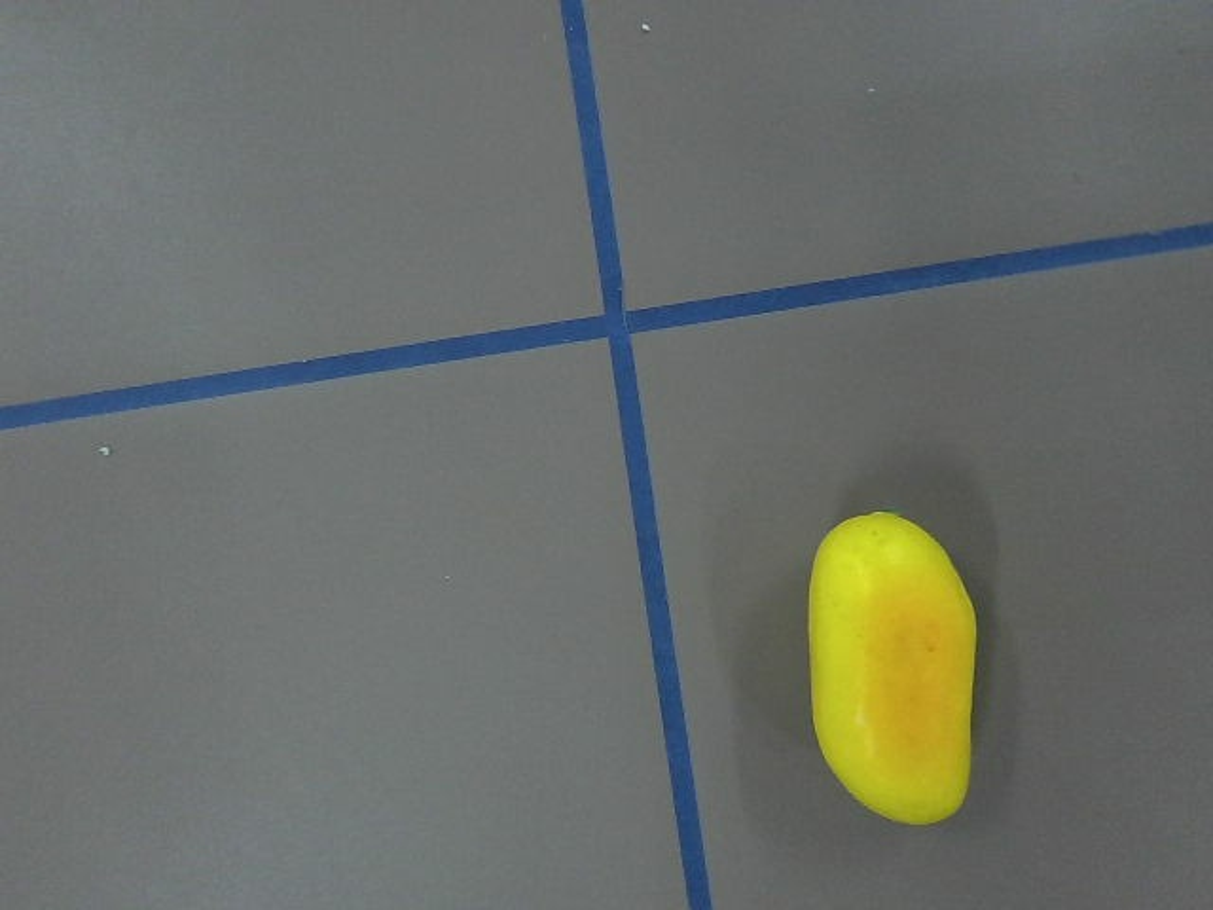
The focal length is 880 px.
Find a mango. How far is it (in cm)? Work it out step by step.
Pixel: (891, 607)
Endpoints: (891, 514), (891, 818)
Size in pixels = 818 - 514 = 304 px
Physical size ≈ 11.7 cm
Depth = focal length * physical size / size in pixels = 880 * 11.7 / 304 = 33.9 cm
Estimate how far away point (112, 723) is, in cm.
39.2
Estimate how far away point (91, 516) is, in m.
0.393
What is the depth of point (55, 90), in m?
0.396
